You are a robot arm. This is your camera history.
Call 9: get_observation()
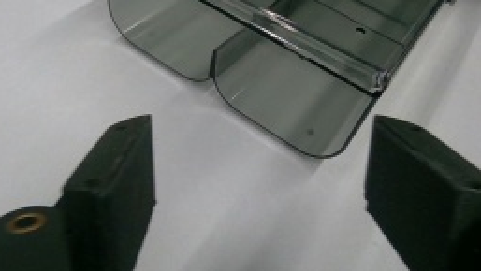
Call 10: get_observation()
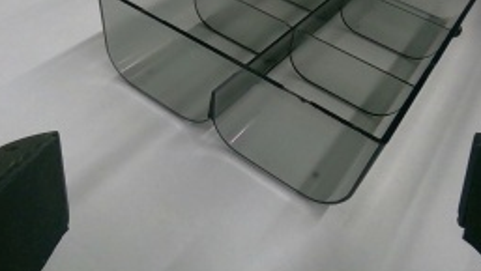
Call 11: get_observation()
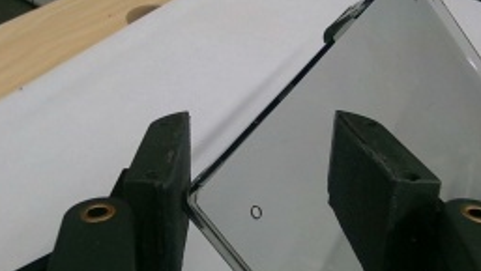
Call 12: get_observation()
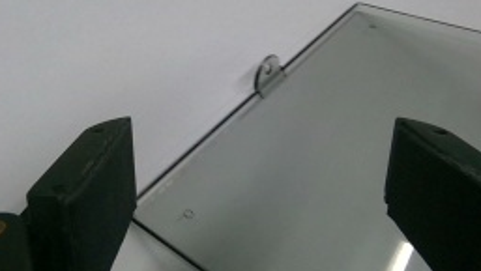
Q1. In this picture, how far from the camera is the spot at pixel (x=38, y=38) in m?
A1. 0.182 meters

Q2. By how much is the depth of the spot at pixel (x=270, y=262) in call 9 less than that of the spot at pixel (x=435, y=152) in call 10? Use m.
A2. 0.047 meters

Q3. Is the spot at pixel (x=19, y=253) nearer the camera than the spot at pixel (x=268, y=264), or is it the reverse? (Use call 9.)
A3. the spot at pixel (x=19, y=253)

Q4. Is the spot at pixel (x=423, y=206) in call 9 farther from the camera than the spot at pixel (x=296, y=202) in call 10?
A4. no

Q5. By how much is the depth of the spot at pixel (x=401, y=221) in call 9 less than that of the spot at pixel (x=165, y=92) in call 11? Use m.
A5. 0.186 meters

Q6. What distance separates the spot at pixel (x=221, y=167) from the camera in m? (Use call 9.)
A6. 0.161 meters

